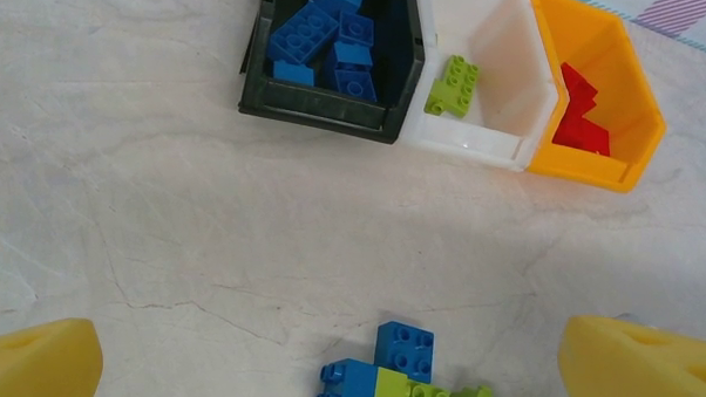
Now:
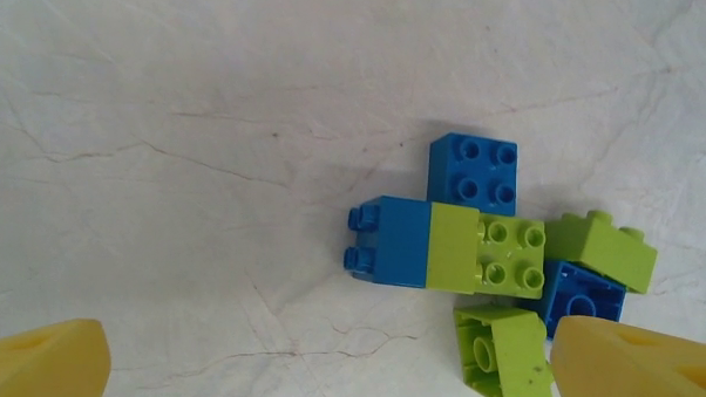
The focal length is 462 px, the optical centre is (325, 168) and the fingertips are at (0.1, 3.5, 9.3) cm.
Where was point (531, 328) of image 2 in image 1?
out of view
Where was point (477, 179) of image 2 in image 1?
[407, 355]
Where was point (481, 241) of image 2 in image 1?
out of view
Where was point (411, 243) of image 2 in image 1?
[363, 393]
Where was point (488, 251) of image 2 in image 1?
out of view
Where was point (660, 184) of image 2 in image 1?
[529, 374]
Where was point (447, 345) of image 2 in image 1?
out of view
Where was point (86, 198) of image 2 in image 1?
[147, 336]
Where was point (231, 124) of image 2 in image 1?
[251, 297]
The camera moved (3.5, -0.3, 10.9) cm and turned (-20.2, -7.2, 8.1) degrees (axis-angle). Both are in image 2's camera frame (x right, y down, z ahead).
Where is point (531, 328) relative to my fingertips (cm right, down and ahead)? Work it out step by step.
Match in image 1: out of view, so can't triangulate
Estimated depth ~ 17.0 cm
Right of the camera = (x - centre x) * depth / focal length = (531 - 325) * 17.0 / 462 = 7.6 cm
Down from the camera = (y - centre y) * depth / focal length = (328 - 168) * 17.0 / 462 = 5.9 cm
Offset = (right, down, depth) - fingertips = (7.6, 5.9, 17.0) - (0.1, 3.5, 9.3) = (7.5, 2.4, 7.7) cm
Between the fingers? no
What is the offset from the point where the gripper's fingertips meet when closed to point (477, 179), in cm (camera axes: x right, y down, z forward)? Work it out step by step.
Match in image 1: (407, 355)
Lens distortion: small
With the camera's turn undone = (407, 355) rotated by (20.2, 7.2, -8.1) degrees = (475, 170)
Parallax in y = 170 - 179 = -9 px, too small to triangulate
Estimated depth ~ 18.8 cm
Right of the camera = (x - centre x) * depth / focal length = (477 - 325) * 18.8 / 462 = 6.2 cm
Down from the camera = (y - centre y) * depth / focal length = (179 - 168) * 18.8 / 462 = 0.4 cm
Offset = (right, down, depth) - fingertips = (6.2, 0.4, 18.8) - (0.1, 3.5, 9.3) = (6.1, -3.1, 9.5) cm
Between the fingers? no
